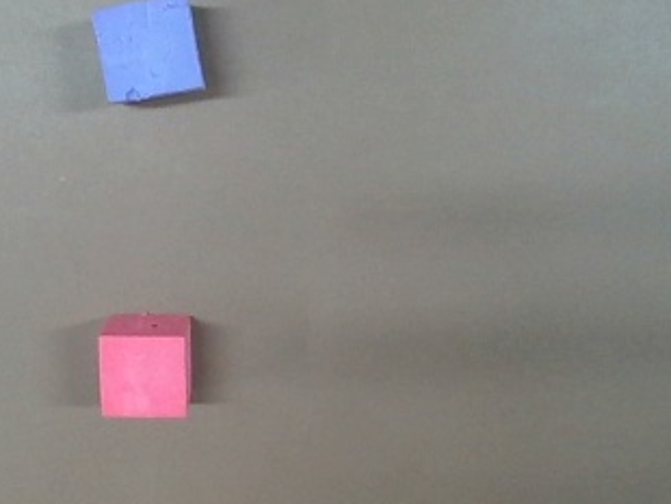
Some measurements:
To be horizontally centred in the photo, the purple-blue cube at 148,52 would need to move right.
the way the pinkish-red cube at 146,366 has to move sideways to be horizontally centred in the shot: right.
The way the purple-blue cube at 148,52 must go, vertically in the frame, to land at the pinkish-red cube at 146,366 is down.
